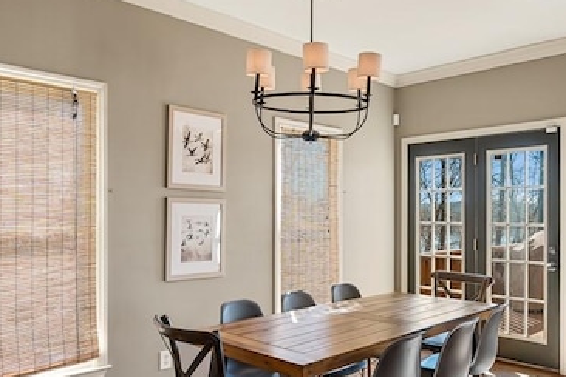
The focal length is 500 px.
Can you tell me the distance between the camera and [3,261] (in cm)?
295

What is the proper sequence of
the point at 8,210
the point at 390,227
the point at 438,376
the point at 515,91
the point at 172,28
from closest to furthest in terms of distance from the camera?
the point at 438,376 → the point at 8,210 → the point at 172,28 → the point at 515,91 → the point at 390,227

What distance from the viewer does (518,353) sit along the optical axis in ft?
14.1

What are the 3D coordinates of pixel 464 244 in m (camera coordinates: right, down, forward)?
(1.81, 0.56, 4.78)

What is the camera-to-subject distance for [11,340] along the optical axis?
9.67 feet

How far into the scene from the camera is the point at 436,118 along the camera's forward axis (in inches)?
199

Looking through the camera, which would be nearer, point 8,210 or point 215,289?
point 8,210

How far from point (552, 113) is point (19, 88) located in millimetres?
3957

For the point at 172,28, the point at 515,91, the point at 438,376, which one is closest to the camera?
the point at 438,376

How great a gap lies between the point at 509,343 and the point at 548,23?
2.79 meters

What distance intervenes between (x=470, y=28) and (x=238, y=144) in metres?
2.06

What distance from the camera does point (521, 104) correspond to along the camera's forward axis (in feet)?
14.3

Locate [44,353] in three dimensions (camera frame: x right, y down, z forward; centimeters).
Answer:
(-138, 97, 306)

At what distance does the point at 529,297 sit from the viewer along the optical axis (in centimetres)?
425

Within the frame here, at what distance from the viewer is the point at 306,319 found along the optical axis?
9.27 feet

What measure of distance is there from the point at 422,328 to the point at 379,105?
10.6ft

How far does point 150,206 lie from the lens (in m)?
3.49

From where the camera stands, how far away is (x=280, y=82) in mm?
4316

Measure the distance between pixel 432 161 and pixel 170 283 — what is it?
2.99 metres

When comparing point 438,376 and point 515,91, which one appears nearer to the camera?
point 438,376

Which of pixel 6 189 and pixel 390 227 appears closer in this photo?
pixel 6 189

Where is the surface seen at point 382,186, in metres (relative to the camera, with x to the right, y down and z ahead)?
(1.08, -0.02, 5.29)

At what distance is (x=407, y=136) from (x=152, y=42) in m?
2.86
